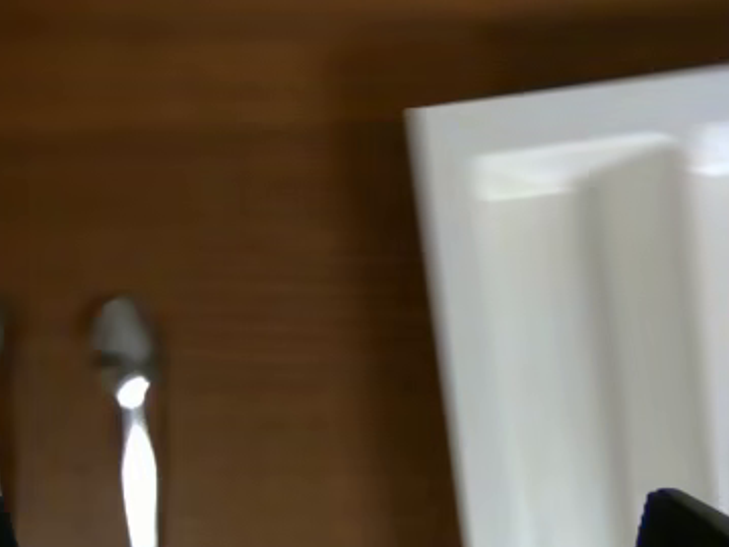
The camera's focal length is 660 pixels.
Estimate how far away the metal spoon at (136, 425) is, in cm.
29.5
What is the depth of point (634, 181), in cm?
25.6
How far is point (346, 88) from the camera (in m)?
0.283
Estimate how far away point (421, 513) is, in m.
0.290
